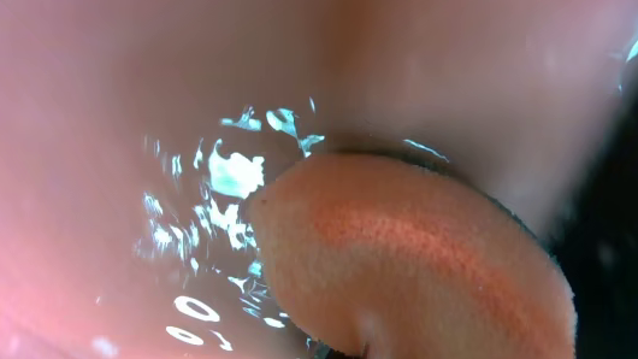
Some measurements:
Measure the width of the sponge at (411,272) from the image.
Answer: 3.5 cm
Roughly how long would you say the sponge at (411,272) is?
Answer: 6.7 cm
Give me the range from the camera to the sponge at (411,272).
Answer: 6.7 cm
